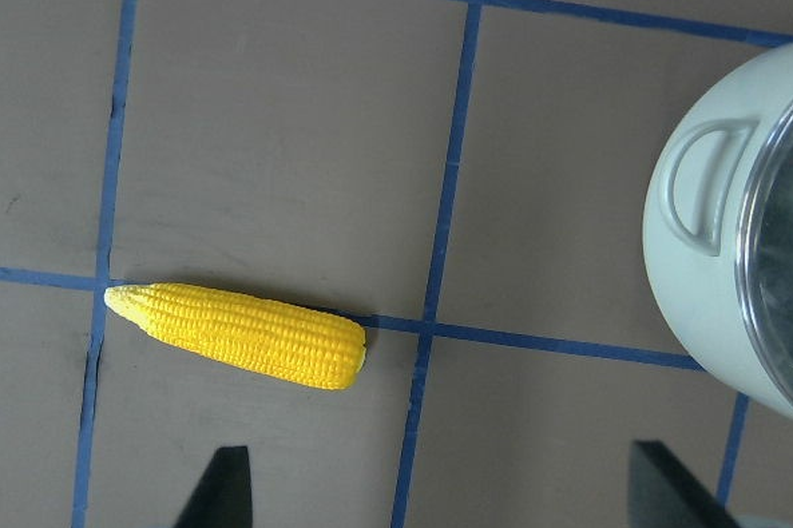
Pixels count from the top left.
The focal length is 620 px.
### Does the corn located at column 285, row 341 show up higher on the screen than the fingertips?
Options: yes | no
yes

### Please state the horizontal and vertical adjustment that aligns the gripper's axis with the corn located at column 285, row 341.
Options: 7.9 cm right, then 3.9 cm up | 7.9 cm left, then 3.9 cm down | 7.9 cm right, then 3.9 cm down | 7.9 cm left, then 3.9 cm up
7.9 cm left, then 3.9 cm down

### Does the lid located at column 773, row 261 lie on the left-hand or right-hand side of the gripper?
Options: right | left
right

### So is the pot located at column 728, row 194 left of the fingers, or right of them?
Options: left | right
right

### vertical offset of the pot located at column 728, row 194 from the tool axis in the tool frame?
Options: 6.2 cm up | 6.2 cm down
6.2 cm up

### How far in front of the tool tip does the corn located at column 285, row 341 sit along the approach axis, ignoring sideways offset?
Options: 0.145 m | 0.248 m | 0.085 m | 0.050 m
0.248 m

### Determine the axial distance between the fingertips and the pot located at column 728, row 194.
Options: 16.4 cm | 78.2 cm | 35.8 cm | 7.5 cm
16.4 cm

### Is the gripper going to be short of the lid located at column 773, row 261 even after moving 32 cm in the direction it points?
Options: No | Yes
No

